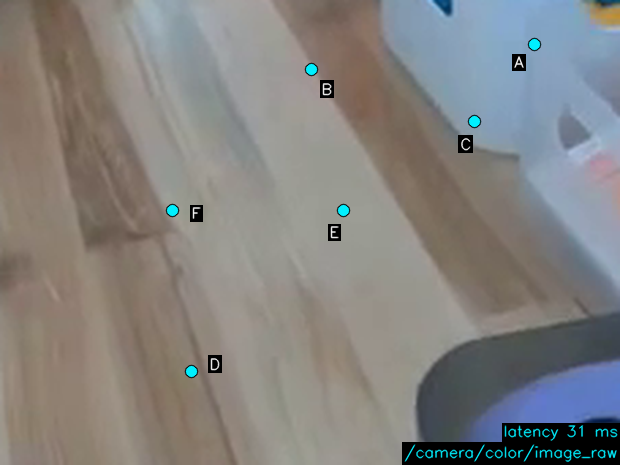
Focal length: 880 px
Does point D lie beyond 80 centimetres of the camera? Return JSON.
{"answer": false}
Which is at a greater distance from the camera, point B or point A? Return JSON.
{"answer": "point B"}
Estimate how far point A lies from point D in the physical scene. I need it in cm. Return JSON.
{"answer_cm": 17.1}
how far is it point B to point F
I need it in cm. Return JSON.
{"answer_cm": 11.8}
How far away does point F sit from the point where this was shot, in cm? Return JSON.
{"answer_cm": 39.5}
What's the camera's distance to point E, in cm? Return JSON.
{"answer_cm": 39.3}
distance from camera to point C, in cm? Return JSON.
{"answer_cm": 40.8}
